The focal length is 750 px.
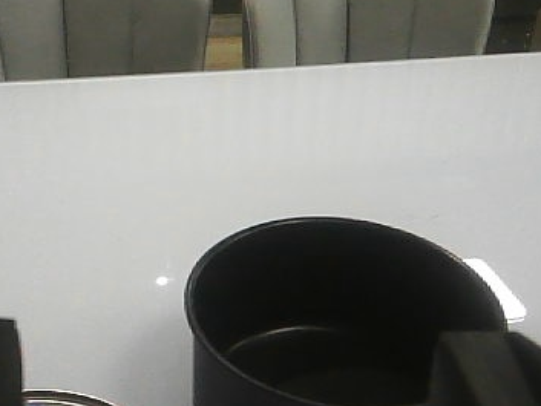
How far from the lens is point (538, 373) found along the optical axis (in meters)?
0.094

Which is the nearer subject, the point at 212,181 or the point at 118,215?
the point at 118,215

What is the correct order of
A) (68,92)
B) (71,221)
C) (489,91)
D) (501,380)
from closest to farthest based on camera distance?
(501,380) < (71,221) < (68,92) < (489,91)

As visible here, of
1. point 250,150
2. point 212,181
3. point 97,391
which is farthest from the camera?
point 250,150

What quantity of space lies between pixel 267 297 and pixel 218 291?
0.046 metres

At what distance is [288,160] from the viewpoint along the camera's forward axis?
0.750 m

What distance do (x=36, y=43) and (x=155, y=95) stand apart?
537 millimetres

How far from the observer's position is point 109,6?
131.1 cm

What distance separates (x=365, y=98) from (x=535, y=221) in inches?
11.42

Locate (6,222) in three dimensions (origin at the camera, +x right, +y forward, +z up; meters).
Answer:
(-0.221, 0.620, -0.017)

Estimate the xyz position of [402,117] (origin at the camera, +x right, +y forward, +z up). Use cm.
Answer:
(14.9, 85.9, 9.7)

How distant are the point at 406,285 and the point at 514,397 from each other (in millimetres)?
380

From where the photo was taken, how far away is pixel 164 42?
1.305m

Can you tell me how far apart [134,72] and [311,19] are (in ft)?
1.122

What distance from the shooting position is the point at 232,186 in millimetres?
697

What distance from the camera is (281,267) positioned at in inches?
19.18

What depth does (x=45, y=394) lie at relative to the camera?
0.446 metres

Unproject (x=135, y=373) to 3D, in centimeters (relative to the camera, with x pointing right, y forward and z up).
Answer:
(-8.6, 47.6, -10.8)

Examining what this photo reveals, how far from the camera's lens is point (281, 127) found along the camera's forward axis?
816mm

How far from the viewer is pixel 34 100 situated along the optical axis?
84.1 cm

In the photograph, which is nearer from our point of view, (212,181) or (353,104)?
(212,181)

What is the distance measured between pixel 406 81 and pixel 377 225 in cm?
52.6

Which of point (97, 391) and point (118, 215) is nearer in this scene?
point (97, 391)
